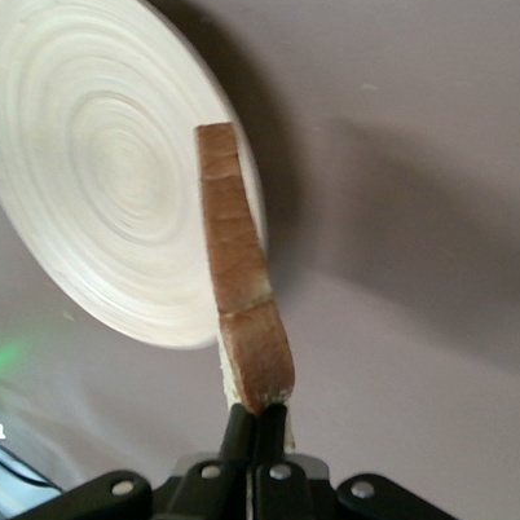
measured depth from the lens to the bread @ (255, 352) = 6.0 in.
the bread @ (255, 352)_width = 0.7 in.
